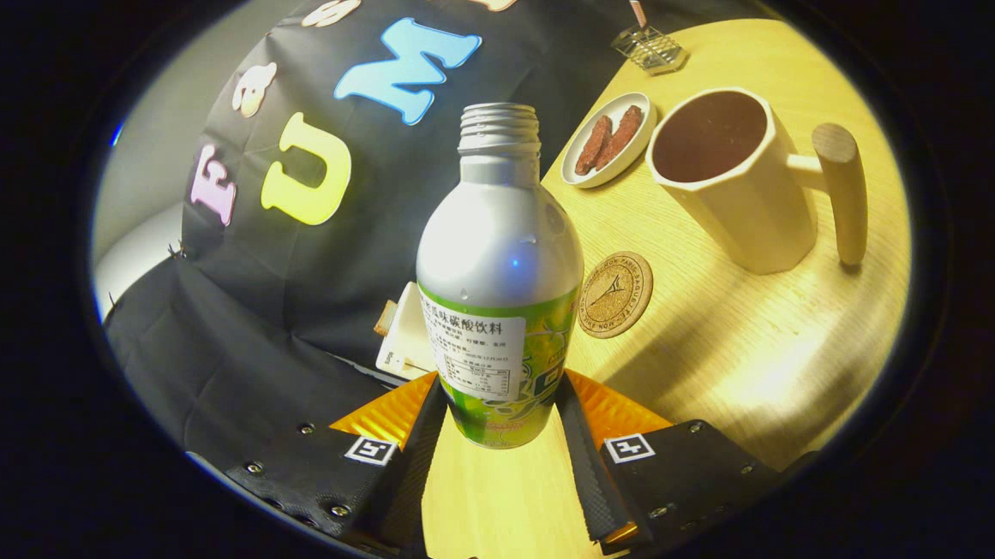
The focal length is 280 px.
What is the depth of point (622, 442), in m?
0.066
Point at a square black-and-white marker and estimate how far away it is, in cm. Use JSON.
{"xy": [372, 449], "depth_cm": 6.2}
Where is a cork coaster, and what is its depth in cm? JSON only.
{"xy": [615, 294], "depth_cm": 26.4}
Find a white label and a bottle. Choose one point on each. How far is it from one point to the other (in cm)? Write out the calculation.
White label: at (472, 356), depth ≈ 9.1 cm
Bottle: at (499, 270), depth ≈ 7.7 cm
Offset in the image plane ≈ 3.5 cm
Depth offset = 9.1 - 7.7 = 1.4 cm
Distance = √(offset in the image plane² + depth offset²) = √(3.5² + 1.4²) = 3.8 cm
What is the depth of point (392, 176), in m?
0.598
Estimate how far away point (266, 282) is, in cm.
65.8
